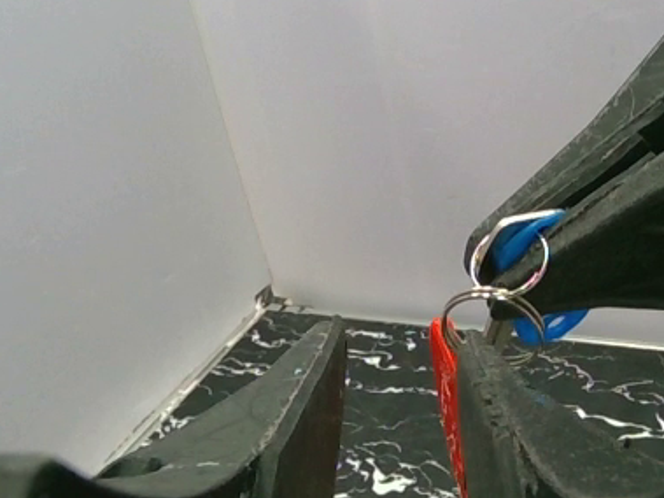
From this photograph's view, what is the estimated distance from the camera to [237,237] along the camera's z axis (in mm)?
937

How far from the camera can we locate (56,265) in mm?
714

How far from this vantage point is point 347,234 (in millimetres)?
882

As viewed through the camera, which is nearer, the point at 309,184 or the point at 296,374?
the point at 296,374

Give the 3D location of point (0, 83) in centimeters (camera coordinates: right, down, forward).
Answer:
(-29.7, -14.9, 65.3)

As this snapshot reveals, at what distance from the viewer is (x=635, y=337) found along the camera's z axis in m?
0.735

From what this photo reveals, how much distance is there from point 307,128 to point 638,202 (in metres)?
0.716

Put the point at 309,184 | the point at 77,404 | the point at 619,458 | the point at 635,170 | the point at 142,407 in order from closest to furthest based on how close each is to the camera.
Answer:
the point at 619,458
the point at 635,170
the point at 77,404
the point at 142,407
the point at 309,184

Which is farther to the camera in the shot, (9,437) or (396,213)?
(396,213)

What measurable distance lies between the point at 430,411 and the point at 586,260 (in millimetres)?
573

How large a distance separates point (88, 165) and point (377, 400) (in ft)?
1.268

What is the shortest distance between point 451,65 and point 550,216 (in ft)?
1.912

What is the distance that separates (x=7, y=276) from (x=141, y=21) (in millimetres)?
303

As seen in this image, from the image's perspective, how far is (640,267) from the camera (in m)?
0.147

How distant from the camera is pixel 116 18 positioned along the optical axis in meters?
0.743

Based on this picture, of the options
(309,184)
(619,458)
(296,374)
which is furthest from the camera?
(309,184)

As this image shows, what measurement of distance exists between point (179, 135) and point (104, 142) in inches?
4.17

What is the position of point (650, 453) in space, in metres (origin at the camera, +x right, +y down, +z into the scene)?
(0.281, 0.180, 0.575)

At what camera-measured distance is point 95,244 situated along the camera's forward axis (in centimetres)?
75.1

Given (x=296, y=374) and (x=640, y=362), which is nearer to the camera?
(x=296, y=374)

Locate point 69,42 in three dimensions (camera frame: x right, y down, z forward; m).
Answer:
(-0.256, -0.202, 0.703)

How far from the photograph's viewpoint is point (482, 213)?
2.508 ft

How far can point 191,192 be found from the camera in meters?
0.859
